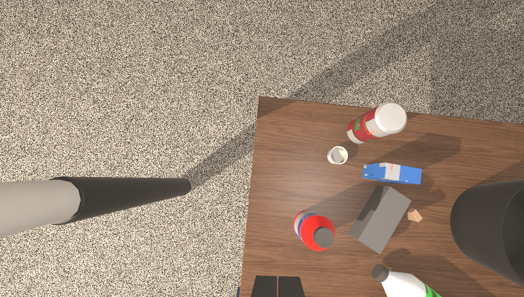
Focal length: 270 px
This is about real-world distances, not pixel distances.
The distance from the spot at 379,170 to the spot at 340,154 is 3.5 inches.
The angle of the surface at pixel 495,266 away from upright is 7 degrees.
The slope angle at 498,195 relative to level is 84 degrees.
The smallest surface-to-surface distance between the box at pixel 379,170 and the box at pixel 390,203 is 0.4 inches.
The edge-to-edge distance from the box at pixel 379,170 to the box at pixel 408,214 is 1.8 inches.
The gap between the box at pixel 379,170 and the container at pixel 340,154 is 1.7 inches.
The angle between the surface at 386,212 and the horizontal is 0 degrees.
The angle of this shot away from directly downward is 7 degrees.
